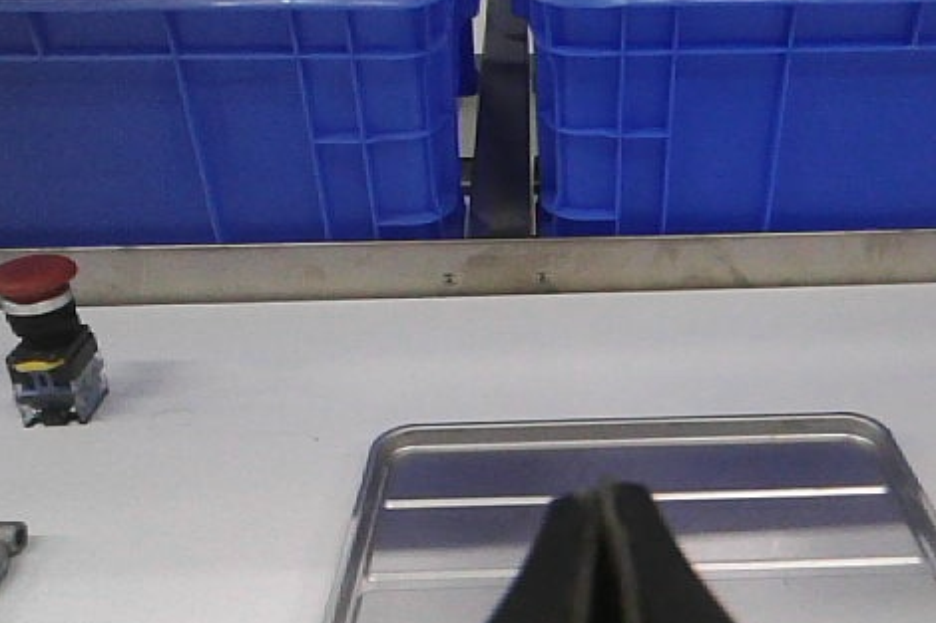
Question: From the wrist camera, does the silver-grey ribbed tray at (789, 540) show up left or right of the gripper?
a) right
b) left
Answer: a

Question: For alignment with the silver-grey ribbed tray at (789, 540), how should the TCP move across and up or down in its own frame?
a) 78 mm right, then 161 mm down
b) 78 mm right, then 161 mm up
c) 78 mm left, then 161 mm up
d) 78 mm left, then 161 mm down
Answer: a

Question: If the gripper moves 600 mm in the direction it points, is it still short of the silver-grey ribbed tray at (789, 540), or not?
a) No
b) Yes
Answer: a

